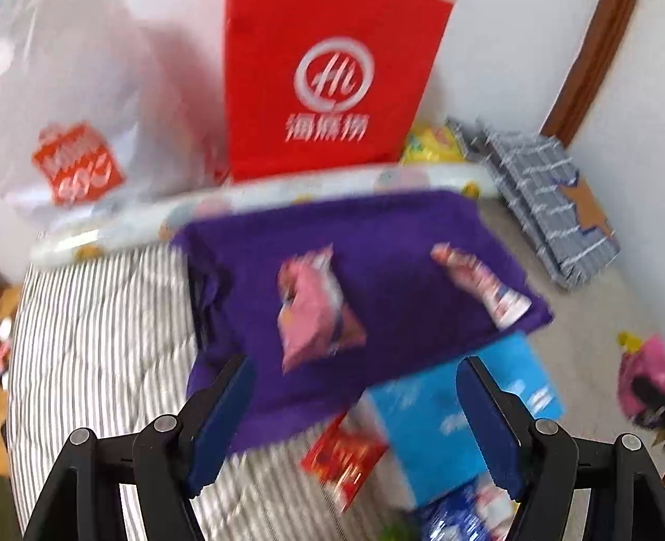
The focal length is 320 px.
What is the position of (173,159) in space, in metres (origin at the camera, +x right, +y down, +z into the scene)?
(-0.171, -0.118, 0.301)

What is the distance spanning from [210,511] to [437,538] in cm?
16.6

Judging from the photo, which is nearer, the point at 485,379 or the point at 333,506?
the point at 485,379

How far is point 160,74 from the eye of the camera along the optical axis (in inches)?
10.12

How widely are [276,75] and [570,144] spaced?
0.68 metres

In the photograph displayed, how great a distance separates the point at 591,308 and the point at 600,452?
0.43 metres

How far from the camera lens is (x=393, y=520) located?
190 mm

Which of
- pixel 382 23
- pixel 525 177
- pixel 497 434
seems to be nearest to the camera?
pixel 497 434

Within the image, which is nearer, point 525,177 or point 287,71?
point 287,71

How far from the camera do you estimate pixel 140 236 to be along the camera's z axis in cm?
29.6

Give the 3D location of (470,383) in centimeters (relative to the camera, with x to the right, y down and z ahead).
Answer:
(4.2, 3.5, 8.8)

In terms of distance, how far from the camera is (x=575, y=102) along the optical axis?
1.624 ft

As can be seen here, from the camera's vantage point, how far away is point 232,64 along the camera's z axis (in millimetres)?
260

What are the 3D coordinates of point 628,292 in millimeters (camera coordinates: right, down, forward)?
(525, 37, 396)

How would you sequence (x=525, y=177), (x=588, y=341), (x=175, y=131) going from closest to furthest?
(x=175, y=131) → (x=588, y=341) → (x=525, y=177)

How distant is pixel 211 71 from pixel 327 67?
0.538 feet

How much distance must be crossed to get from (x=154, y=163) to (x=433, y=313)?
1.062ft

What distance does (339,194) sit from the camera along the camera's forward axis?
35.6 cm

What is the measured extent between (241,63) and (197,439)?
1.043ft

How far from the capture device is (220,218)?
31.3 centimetres

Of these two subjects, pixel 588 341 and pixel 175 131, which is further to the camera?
pixel 588 341

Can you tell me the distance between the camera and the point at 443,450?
6.97 inches

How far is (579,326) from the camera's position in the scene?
1.091ft
